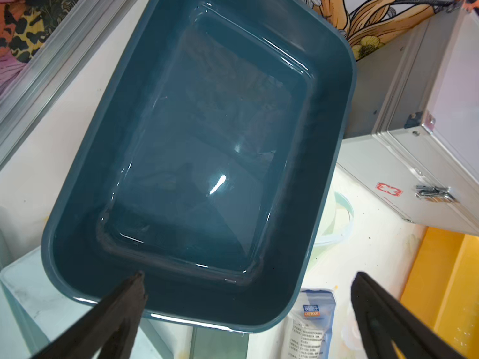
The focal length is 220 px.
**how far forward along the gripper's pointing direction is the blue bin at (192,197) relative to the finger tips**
Still 0.164 metres.

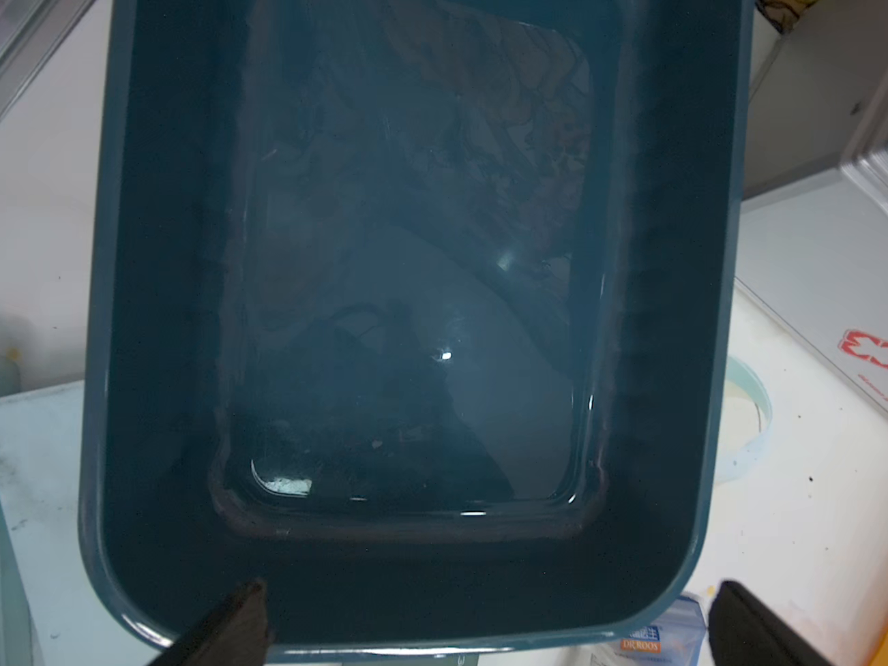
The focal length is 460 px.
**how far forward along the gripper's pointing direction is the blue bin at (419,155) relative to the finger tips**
Still 0.199 metres.

